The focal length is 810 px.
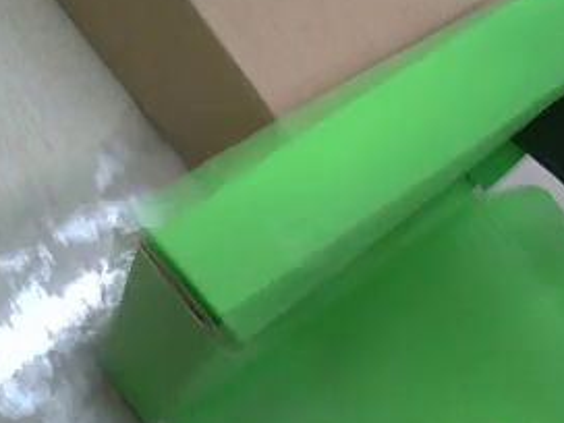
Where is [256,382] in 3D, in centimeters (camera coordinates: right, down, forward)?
(-0.7, 4.4, 20.5)

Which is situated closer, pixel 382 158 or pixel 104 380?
pixel 382 158

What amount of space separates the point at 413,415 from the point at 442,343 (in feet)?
0.072

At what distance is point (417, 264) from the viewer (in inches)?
8.83

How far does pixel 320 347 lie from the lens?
21.2cm

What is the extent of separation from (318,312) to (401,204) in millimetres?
64

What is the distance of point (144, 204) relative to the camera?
21.7 centimetres

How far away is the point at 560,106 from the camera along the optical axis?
0.197 metres

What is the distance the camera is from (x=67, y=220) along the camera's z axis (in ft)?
0.685

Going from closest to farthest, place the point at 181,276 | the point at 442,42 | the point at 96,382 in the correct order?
the point at 181,276 → the point at 442,42 → the point at 96,382

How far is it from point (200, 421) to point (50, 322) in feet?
0.139

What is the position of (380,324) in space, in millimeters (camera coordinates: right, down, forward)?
(27, 31, 217)

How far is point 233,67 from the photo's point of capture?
0.179 m

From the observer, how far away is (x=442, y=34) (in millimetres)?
175

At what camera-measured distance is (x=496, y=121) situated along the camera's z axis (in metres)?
0.166

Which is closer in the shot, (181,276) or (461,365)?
(181,276)

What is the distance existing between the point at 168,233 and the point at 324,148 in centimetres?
3.3

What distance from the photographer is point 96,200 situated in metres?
0.213

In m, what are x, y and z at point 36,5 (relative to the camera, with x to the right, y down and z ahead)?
(-0.060, -0.051, 0.222)

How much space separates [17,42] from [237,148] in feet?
0.213

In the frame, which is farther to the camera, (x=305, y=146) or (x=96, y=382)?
(x=96, y=382)

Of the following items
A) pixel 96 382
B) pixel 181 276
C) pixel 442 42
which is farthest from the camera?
pixel 96 382

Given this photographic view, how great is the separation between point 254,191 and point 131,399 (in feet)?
0.249
